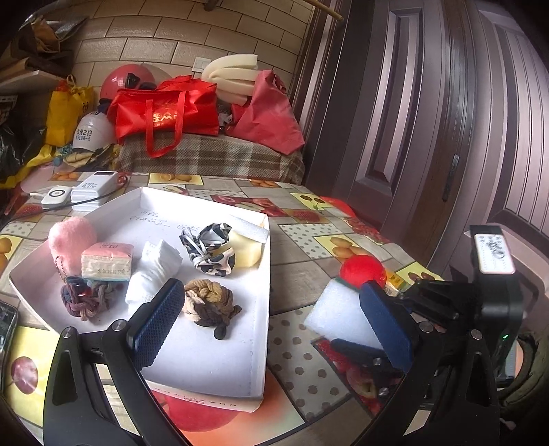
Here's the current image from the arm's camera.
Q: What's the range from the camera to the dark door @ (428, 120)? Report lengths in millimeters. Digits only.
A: 547
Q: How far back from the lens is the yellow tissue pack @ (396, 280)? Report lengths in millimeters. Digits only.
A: 284
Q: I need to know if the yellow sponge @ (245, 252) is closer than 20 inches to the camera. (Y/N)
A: Y
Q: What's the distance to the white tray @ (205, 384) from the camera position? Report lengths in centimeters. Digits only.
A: 12.1
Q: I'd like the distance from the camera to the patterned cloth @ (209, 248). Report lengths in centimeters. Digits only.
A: 23.9
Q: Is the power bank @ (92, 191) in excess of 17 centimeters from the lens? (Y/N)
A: Y
